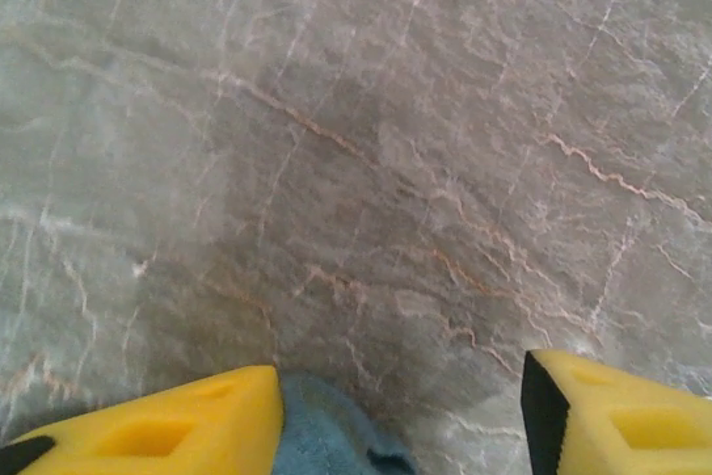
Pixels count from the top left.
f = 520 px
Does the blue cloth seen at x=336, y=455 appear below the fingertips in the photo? Yes
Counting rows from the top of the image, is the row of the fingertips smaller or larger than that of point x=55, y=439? Smaller
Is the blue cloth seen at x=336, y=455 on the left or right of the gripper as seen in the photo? Left
